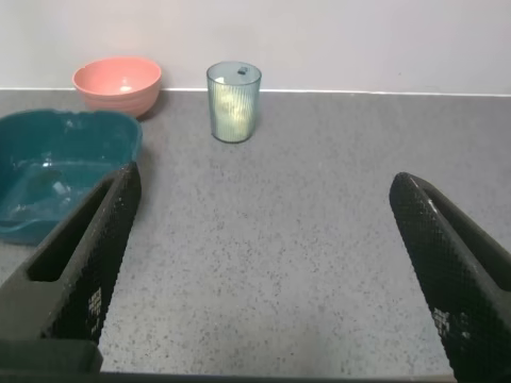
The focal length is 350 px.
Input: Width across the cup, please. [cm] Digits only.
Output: 7.4
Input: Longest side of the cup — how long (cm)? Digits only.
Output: 13.2
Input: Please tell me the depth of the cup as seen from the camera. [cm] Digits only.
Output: 51.7
